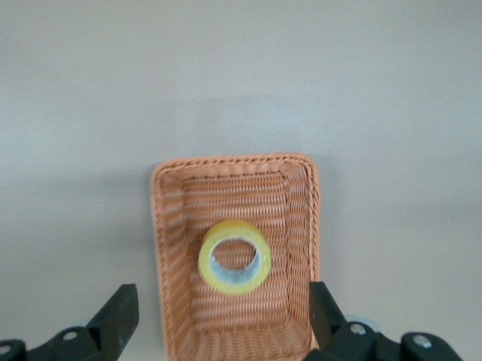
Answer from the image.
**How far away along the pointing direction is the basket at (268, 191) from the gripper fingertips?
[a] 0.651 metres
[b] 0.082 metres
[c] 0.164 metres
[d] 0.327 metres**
[d] 0.327 metres

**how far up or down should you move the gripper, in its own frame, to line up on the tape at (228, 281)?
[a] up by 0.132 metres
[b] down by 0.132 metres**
[b] down by 0.132 metres

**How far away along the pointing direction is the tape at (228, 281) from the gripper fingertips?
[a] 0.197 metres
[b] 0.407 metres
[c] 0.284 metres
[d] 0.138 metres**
[c] 0.284 metres

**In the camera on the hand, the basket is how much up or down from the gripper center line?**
up by 0.006 metres

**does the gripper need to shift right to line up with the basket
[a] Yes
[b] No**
[a] Yes

